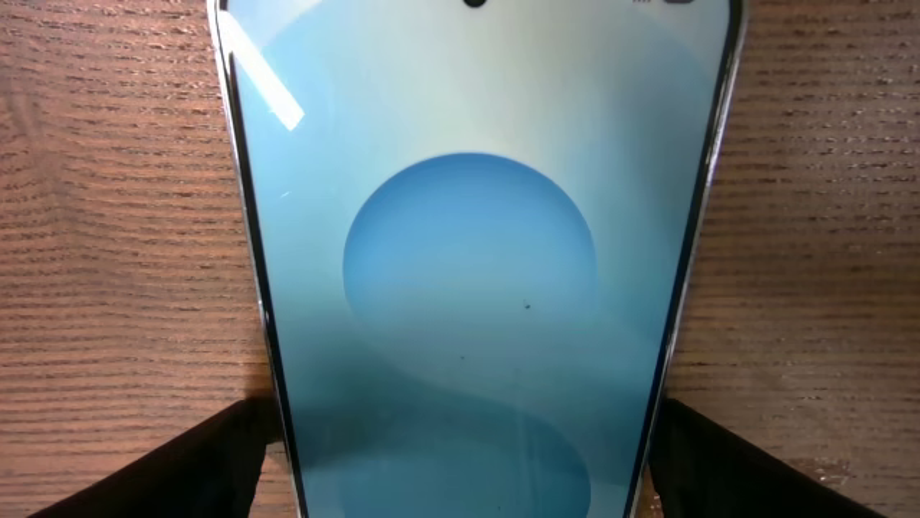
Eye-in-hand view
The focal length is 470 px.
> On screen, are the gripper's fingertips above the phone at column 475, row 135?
No.
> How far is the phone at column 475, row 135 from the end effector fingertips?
5.9 cm.
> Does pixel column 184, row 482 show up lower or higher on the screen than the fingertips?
Lower.
